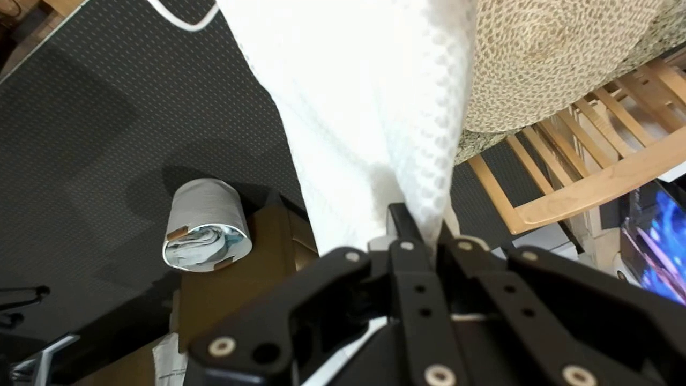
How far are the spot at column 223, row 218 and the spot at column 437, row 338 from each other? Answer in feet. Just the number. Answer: 6
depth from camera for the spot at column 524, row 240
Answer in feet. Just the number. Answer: 11
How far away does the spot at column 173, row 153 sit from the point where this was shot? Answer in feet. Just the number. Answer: 6
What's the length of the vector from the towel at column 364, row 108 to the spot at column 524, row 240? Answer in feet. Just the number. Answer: 12
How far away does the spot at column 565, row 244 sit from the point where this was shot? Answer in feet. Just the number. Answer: 10
